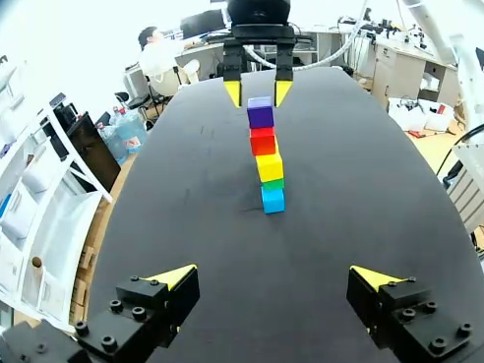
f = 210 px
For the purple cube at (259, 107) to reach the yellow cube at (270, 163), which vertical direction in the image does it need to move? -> Down
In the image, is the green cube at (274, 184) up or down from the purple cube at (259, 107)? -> Down
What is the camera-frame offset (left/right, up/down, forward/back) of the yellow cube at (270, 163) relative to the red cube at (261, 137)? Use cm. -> Right 1.1 cm, down 3.1 cm and forward 1.2 cm
